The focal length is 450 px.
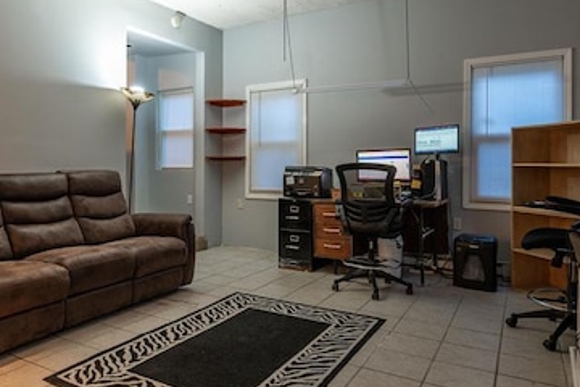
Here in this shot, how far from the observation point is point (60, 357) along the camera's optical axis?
8.33 ft

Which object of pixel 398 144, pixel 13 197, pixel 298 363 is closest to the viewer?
pixel 298 363

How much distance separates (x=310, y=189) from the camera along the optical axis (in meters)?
4.94

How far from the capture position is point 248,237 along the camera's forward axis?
19.5 ft

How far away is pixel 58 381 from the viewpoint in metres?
2.26

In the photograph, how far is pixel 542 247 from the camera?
3.25m

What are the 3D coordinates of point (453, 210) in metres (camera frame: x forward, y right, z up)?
(4.87, 1.62, -0.16)

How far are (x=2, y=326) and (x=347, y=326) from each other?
2160mm

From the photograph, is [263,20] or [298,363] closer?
[298,363]

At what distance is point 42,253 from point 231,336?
1.47m

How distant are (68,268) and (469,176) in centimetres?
382

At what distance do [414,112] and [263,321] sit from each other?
2896 millimetres

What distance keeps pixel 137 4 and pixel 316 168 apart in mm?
2653

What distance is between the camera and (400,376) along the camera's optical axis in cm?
254

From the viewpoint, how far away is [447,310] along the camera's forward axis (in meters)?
3.67

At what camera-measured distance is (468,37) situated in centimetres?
474

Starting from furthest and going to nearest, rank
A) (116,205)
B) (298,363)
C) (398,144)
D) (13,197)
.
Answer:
1. (398,144)
2. (116,205)
3. (13,197)
4. (298,363)

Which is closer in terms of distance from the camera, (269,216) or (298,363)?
(298,363)

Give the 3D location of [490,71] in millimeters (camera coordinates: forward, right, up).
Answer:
(4675, 1930, 1208)

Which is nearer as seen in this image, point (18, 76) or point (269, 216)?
point (18, 76)

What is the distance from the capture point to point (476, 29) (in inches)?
185

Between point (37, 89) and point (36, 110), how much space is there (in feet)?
0.62

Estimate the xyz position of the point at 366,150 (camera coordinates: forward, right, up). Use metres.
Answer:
(5.11, 0.81, 0.48)
